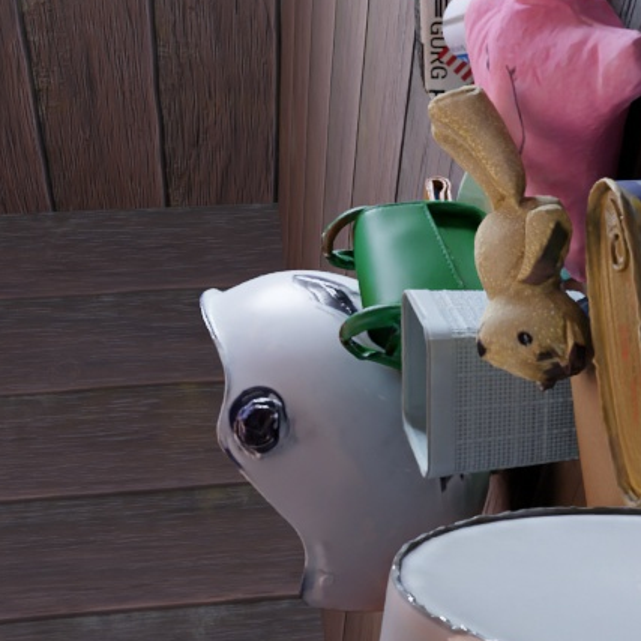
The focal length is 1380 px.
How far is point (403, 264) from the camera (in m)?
0.870
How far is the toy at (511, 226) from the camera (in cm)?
68.5
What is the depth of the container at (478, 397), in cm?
78.8
